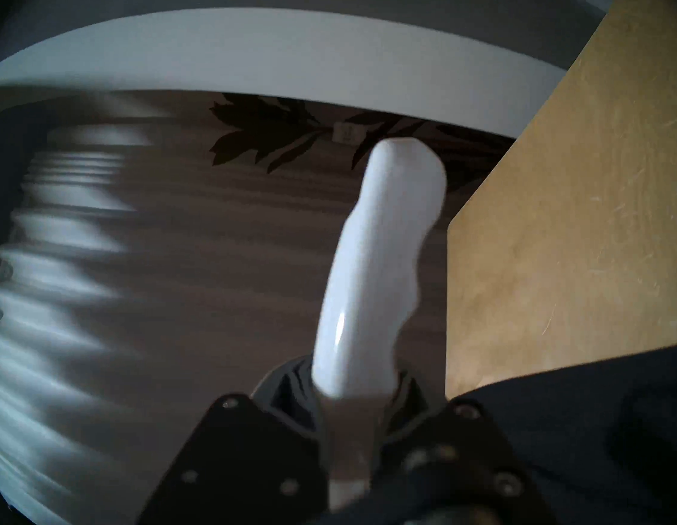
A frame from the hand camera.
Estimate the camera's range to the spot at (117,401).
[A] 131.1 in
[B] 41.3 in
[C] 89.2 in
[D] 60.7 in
B

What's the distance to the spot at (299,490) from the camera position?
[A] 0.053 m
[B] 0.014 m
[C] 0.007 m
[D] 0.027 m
A

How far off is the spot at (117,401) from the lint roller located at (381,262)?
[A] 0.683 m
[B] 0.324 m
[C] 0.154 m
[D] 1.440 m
D

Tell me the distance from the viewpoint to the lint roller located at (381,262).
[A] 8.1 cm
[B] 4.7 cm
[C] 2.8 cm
A

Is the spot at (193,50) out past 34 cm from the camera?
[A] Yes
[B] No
A

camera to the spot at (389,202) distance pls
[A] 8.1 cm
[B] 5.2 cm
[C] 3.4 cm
A

